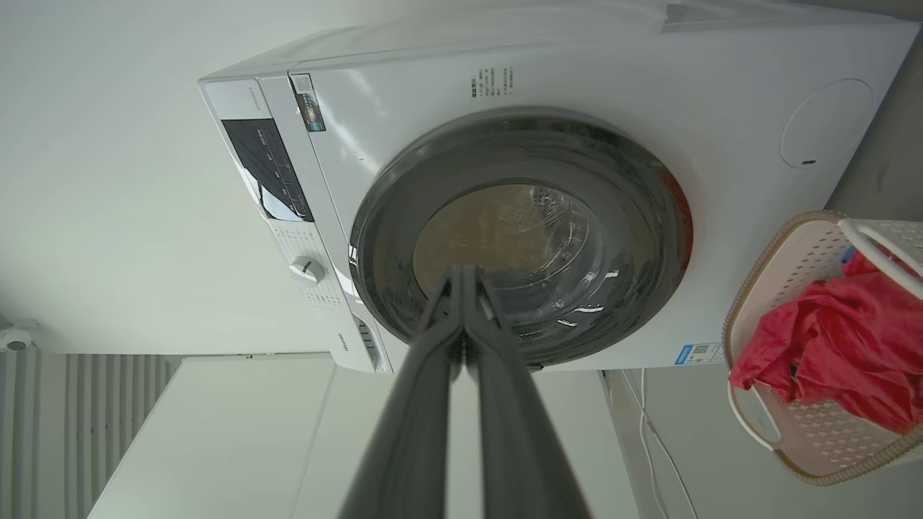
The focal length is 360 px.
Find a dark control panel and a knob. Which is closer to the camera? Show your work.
Dark control panel: at (266, 174), depth: about 48.5 cm
Knob: at (308, 269), depth: about 57.8 cm
Compare the depths: 48.5 < 57.8
Closer: dark control panel
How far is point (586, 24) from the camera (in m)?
0.41
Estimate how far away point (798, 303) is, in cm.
43.4
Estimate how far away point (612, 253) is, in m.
0.52
